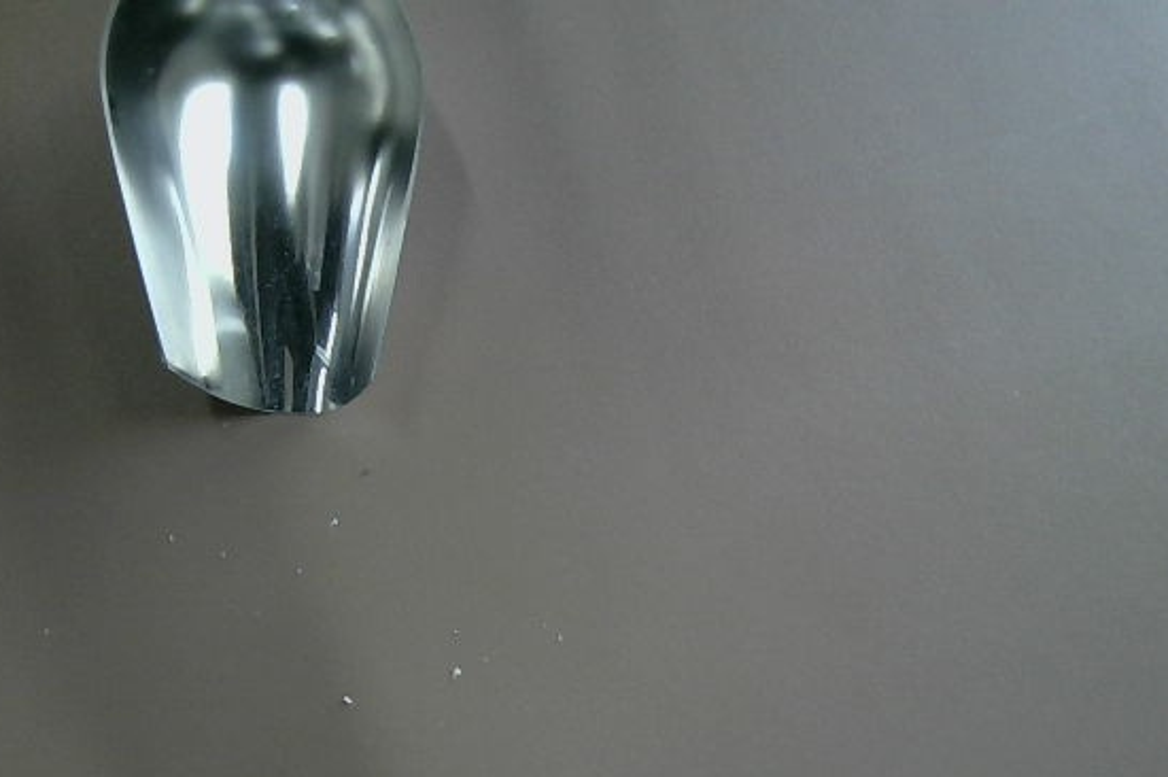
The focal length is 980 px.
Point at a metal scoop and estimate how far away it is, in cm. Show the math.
Pixel: (266, 202)
Opposite edges: (124, 208), (408, 208)
Apparent size = 408 - 124 = 284 px
True size: about 8.7 cm
Depth = focal length * true size / apparent size = 980 * 8.7 / 284 = 30.0 cm
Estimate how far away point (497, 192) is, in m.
0.341
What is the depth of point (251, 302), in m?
0.318
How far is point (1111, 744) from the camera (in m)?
0.357
